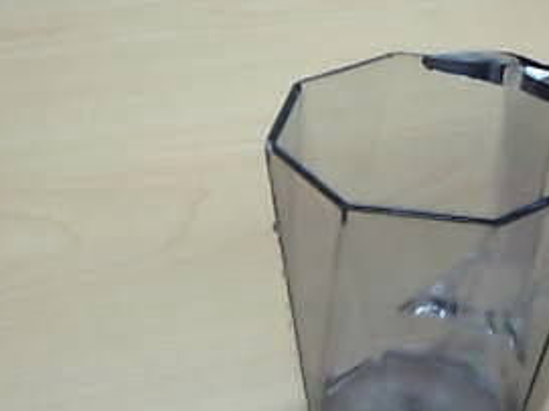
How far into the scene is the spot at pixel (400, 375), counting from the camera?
8.8 inches.
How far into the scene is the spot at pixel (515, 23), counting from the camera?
20.1 inches.
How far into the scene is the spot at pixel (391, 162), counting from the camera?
10.2 inches.
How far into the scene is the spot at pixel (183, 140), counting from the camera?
16.4 inches.
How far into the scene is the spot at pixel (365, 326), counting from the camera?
8.5 inches.
